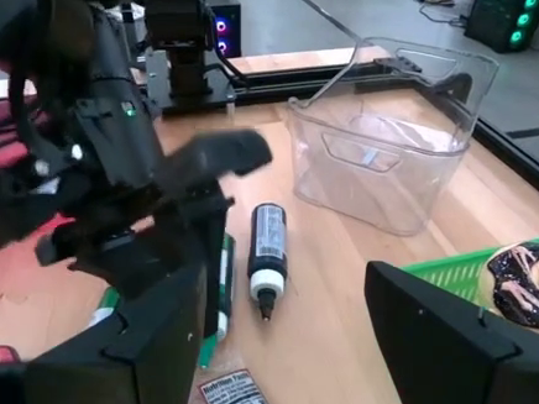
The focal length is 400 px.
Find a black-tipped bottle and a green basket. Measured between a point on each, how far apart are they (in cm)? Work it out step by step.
Black-tipped bottle: pixel (267, 272), depth ≈ 33.1 cm
Green basket: pixel (450, 273), depth ≈ 31.2 cm
Difference in the image plane ≈ 14.3 cm
Depth difference = 33.1 − 31.2 = 1.9 cm
Straight-line distance = √(difference in the image plane² + depth difference²) = √(14.3² + 1.9²) = 14.4 cm
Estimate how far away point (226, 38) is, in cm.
231.6
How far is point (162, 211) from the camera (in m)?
0.213
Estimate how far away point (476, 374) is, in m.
0.064
